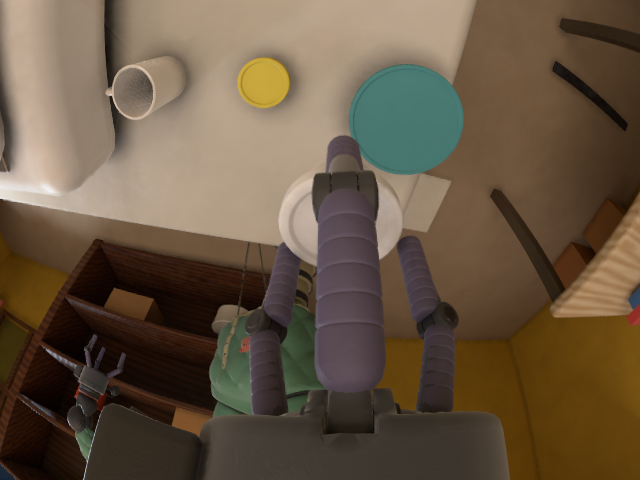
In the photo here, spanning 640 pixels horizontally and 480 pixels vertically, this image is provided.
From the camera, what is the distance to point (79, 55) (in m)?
0.215

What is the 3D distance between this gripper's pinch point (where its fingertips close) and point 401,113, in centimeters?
27.5

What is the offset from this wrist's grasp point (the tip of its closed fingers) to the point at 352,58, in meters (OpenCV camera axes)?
(0.032, -0.249, 0.192)

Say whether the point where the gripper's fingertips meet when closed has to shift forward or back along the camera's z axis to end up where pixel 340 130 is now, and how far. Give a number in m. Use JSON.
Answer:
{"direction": "forward", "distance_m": 0.269}

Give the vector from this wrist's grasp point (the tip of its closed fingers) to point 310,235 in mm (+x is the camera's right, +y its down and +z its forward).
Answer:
(-18, 2, 5)

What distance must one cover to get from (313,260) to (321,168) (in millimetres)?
51

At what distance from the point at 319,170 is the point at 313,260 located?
51 millimetres

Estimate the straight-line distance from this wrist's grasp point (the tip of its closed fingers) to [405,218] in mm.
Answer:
1383

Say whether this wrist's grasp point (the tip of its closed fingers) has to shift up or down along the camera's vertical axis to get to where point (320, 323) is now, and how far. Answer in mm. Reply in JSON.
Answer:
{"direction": "down", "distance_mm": 20}

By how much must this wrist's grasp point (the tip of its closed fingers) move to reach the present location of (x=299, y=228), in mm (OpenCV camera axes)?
(-24, -1, 2)

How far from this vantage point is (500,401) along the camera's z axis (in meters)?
1.901

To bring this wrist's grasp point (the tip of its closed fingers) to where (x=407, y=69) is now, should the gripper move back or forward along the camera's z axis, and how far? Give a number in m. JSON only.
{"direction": "forward", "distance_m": 0.156}

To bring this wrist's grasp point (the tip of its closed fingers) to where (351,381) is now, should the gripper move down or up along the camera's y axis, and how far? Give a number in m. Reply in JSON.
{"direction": "down", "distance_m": 0.028}

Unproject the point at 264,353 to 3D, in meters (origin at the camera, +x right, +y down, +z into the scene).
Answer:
(-0.022, 0.046, 0.103)

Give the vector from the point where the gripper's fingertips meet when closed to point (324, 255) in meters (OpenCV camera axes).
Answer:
(-0.013, 0.007, -0.075)

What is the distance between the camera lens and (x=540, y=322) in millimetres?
2011

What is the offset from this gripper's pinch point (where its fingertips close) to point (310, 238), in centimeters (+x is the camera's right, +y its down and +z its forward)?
(-1.8, 0.3, 0.6)

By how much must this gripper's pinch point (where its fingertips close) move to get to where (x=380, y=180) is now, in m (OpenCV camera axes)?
(0.012, -0.022, -0.017)

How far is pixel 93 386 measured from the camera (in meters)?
0.471

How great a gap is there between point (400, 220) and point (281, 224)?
0.056m
